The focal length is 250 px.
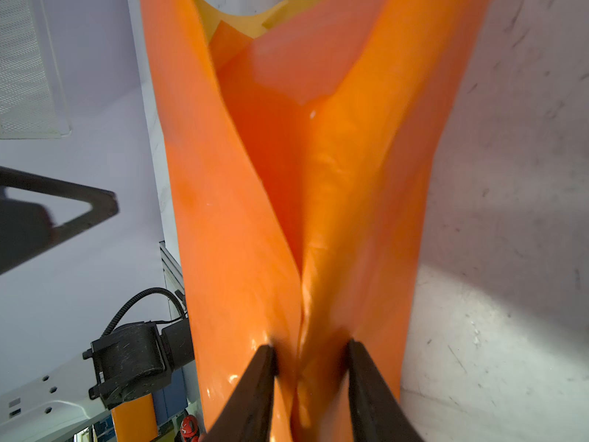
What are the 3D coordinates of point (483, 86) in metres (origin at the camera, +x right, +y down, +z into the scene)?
(0.072, -0.047, 0.089)

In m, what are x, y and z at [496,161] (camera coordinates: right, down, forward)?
(0.078, -0.021, 0.091)

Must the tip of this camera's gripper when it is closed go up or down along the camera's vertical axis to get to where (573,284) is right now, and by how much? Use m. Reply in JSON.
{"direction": "up", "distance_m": 0.028}

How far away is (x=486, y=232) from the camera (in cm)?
9.8

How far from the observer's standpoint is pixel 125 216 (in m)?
0.60

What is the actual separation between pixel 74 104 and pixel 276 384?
64.2 centimetres

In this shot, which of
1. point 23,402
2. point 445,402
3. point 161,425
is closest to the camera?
point 445,402

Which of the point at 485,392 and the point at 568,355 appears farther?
the point at 485,392

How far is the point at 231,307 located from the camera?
0.383ft

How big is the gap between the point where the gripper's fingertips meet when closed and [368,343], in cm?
3.2

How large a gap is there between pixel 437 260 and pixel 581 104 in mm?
72

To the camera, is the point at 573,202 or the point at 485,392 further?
the point at 485,392

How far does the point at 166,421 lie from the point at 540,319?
857 millimetres

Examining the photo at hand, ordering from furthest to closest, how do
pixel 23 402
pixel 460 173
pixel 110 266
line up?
pixel 110 266 > pixel 23 402 > pixel 460 173

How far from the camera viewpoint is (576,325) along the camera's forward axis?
0.08 m

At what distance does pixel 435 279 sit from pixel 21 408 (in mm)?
433

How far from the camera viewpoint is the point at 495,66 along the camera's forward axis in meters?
0.09

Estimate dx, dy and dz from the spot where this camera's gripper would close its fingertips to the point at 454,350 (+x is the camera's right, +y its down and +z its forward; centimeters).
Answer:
(7.2, 1.0, 2.2)

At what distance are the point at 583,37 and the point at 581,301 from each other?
7.9cm

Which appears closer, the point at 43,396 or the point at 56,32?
the point at 43,396

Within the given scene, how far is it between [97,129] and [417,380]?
66.5cm

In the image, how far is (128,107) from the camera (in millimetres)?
547

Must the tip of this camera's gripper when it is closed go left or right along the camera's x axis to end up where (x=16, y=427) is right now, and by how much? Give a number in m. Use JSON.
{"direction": "left", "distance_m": 0.298}

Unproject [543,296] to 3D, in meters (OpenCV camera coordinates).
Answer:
(0.094, 0.026, 0.088)

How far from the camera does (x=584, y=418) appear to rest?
8.6 cm

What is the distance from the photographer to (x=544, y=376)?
9.2cm

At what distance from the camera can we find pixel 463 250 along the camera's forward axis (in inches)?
4.20
